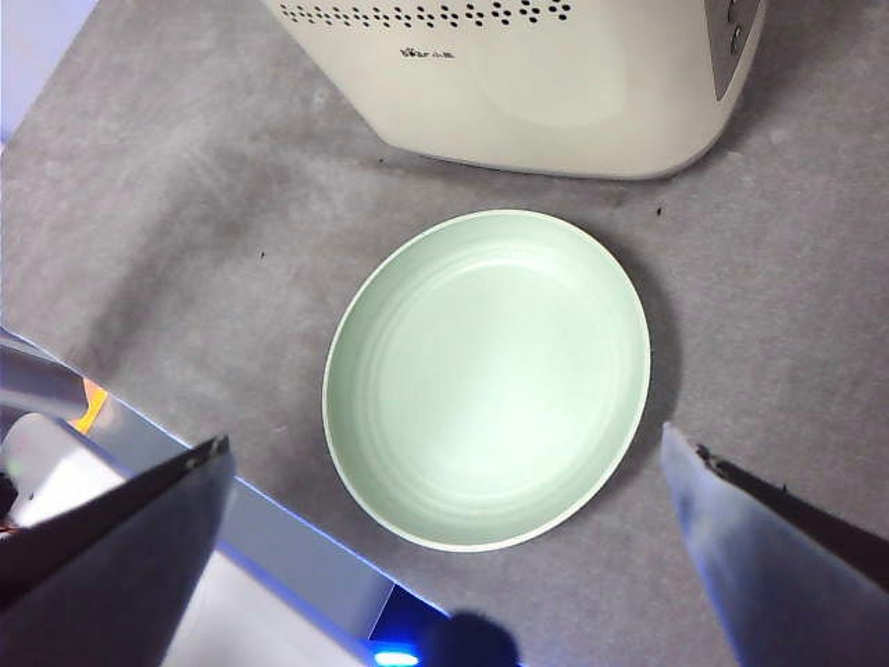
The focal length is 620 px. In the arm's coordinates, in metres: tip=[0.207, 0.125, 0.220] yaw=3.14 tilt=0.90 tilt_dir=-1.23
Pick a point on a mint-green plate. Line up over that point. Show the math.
Mint-green plate: pixel (486, 374)
Going straight down, the gripper lands at: (620, 563)
Error right in the picture ≈ -0.065 m
Error up in the picture ≈ 0.108 m
Picture right, in the arm's axes = (cos(yaw), sin(yaw)) = (cos(3.14), sin(3.14)) = (-1.000, 0.002)
Picture up, in the arm's axes = (-sin(yaw), cos(yaw)) = (-0.002, -1.000)
Move = error right × picture right + error up × picture up = -0.065 × (-1.000, 0.002) + 0.108 × (-0.002, -1.000) = (0.065, -0.108) m
Goal = tip + move = (0.207, 0.125) + (0.065, -0.108) = (0.272, 0.017) m
Distance to move = √(0.065² + (-0.108)²) = 0.126 m
Lined up already (within 0.02 m)? 0.126 ≥ 0.02, so no
